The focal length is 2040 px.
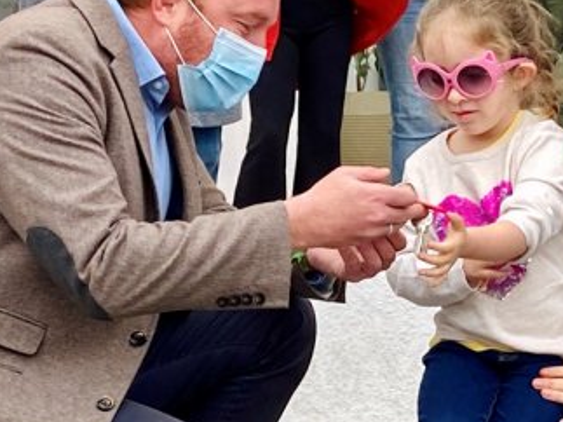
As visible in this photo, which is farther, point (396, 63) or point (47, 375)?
point (396, 63)

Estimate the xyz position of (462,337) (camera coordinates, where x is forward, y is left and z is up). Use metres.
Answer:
(3.72, -0.33, -0.23)

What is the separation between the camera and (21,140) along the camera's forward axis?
317 centimetres

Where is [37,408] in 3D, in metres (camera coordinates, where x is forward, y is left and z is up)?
(3.17, 0.38, -0.31)

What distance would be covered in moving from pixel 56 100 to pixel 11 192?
0.16 meters

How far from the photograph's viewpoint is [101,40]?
131 inches

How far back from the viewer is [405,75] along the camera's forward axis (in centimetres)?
635

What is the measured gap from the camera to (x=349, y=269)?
142 inches

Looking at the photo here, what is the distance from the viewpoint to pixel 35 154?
3.15 meters

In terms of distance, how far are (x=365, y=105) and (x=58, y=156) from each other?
4.06 m

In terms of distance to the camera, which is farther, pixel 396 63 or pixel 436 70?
pixel 396 63

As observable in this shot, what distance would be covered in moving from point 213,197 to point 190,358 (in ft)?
1.06

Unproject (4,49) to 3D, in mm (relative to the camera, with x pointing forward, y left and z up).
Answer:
(3253, 437, 254)

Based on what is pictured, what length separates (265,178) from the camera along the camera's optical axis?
5.86 m

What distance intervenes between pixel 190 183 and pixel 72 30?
40 centimetres

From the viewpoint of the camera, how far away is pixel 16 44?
10.7ft

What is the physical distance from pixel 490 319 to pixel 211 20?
2.51 feet

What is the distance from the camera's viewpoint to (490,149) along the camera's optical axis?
374 centimetres

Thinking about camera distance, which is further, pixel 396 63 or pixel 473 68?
pixel 396 63

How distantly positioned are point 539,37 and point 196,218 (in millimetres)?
897

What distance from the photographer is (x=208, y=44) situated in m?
3.38
